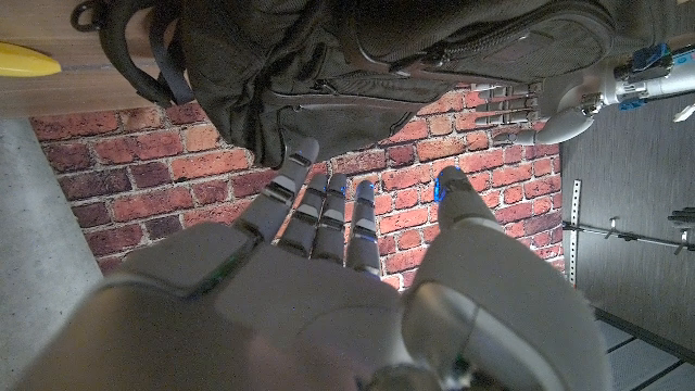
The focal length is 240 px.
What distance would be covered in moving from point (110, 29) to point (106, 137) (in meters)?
0.530

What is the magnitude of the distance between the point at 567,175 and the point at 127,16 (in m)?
2.442

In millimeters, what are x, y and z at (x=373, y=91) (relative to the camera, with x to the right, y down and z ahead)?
(27, -132, 307)

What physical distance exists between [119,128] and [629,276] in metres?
2.714

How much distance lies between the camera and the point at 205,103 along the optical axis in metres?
0.265

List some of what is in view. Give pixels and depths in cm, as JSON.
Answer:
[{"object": "backpack", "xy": [358, 65], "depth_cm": 15.4}]

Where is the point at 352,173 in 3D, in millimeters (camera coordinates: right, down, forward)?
(1, -90, 763)

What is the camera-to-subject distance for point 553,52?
20.1cm

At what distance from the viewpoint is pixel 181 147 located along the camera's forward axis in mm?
651

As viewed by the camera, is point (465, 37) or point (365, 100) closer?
point (465, 37)

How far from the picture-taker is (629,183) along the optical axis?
1.516m

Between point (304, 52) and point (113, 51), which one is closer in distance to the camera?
point (304, 52)

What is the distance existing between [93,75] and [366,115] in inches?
17.88

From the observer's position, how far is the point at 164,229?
0.677 m

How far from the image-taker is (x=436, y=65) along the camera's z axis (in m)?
0.139

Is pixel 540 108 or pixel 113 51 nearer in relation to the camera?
pixel 113 51

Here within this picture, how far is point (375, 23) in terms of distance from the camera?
0.414ft

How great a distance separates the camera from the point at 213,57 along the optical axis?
197 mm
